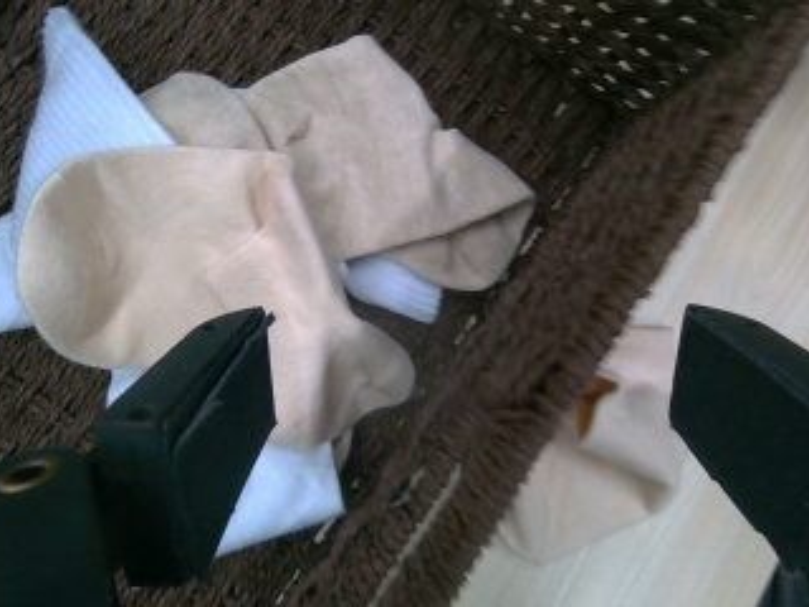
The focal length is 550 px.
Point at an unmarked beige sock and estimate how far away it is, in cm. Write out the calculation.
Pixel: (168, 241)
Edge pixels: (36, 200), (404, 350)
Size in the image = √((404 - 36)² + (350 - 200)²) = 397 px
Physical size ≈ 12.8 cm
Distance = focal length × physical size / size in the image = 550 × 12.8 / 397 = 17.7 cm
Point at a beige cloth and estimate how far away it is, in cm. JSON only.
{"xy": [602, 481], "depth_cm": 24.4}
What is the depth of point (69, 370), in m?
0.212
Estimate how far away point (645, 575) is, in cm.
24.2
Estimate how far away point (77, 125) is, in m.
0.185
